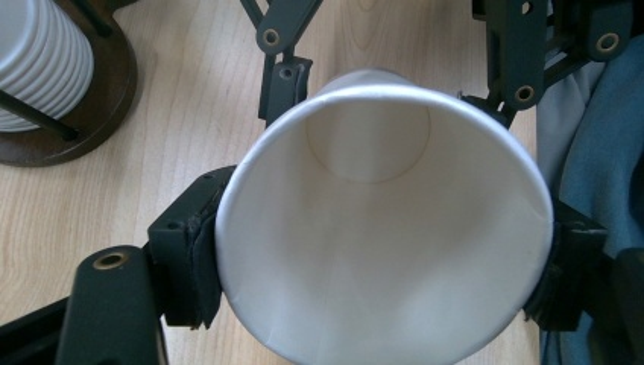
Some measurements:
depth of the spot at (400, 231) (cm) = 9.5
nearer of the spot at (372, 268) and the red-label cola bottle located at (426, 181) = can't see any red-label cola bottle
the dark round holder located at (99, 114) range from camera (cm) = 18.3
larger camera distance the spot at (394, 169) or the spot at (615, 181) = spot at (615, 181)
